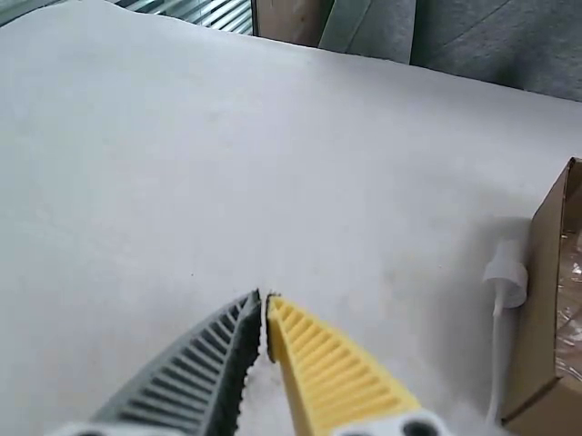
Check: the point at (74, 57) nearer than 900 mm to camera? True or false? True.
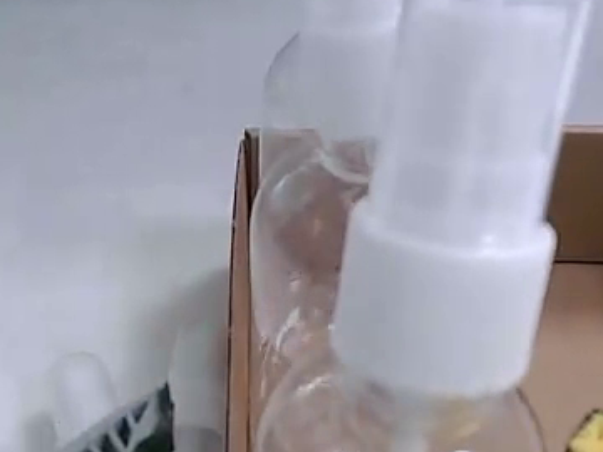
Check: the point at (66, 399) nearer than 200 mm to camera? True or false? False.
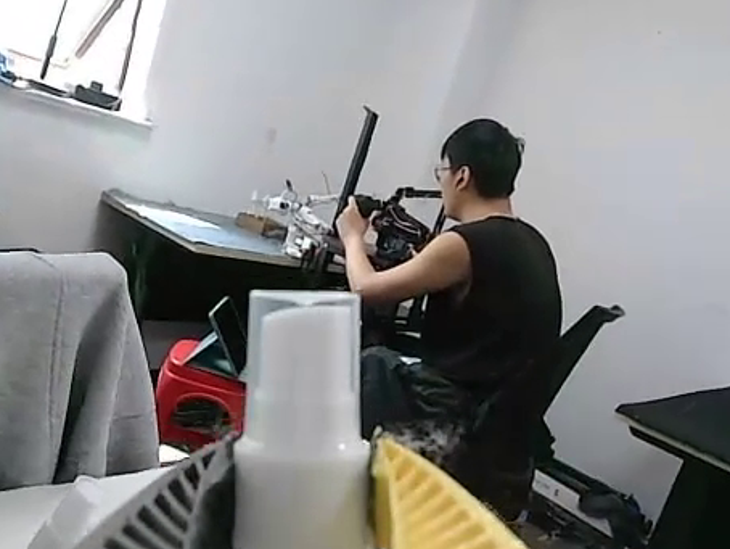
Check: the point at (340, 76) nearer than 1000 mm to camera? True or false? False.
